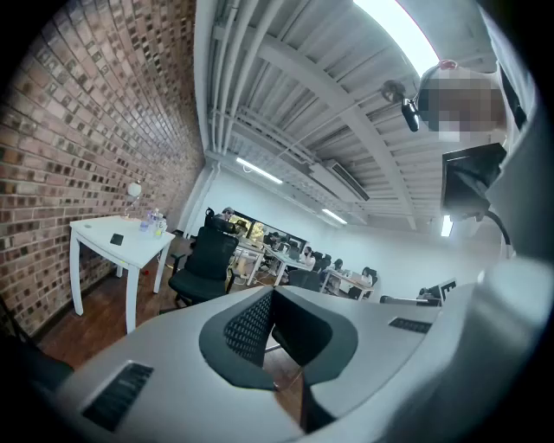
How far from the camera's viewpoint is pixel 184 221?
11.395ft

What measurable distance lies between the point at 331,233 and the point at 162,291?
5.79 m

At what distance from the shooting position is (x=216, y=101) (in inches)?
54.44

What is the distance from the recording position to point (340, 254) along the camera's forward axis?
15.228ft

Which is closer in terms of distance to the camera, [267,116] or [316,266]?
[267,116]

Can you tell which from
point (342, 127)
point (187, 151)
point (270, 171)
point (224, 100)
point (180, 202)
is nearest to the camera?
point (224, 100)

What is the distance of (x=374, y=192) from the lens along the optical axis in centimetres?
282.6

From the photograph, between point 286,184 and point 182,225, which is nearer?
point 182,225

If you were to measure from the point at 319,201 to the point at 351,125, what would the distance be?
380.3 cm

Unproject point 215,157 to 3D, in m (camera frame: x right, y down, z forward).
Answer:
(-1.496, -1.589, 3.129)

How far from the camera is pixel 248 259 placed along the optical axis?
168.42 inches

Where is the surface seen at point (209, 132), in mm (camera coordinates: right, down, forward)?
(-1394, -1880, 2455)

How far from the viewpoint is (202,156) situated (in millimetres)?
2971

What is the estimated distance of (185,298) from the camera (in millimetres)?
1163

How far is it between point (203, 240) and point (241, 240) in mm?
1334

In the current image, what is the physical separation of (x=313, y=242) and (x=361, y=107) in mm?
5071

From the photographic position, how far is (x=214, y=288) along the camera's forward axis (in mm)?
1052

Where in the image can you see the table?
(117, 238)
